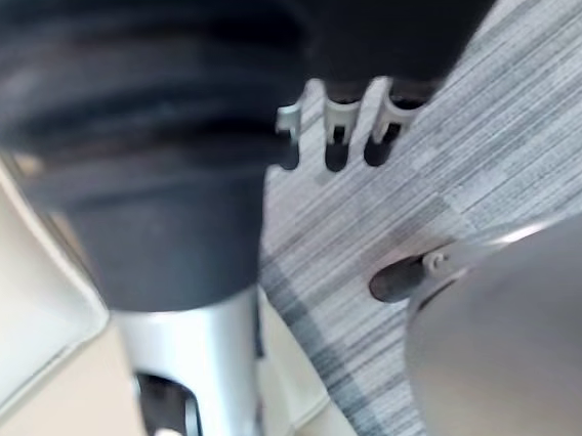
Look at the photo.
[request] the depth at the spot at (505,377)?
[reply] roughly 0.118 meters
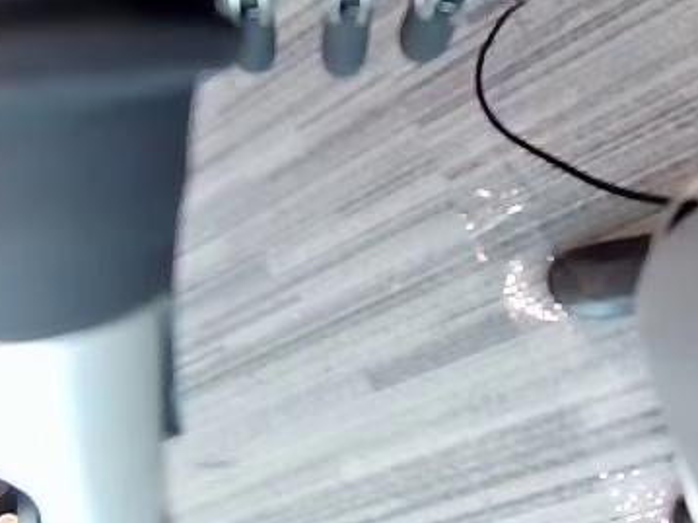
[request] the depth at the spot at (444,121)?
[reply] roughly 0.594 meters
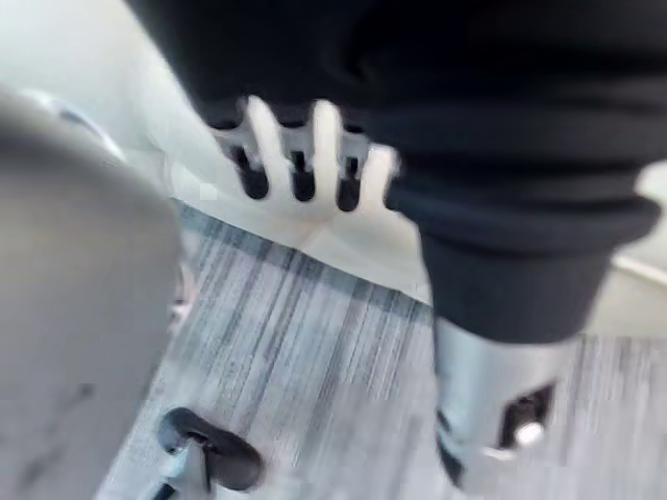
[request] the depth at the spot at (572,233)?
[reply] roughly 0.083 meters
